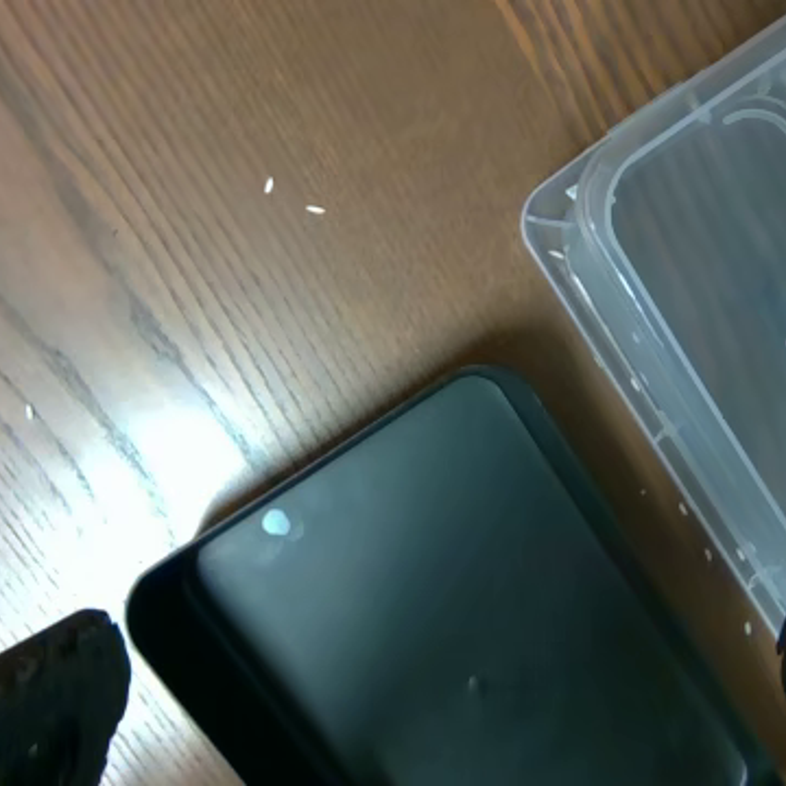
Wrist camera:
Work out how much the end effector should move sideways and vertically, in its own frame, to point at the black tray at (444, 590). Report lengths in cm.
Left: 0.2 cm; down: 15.3 cm.
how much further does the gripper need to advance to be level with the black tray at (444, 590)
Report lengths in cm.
18.3 cm.
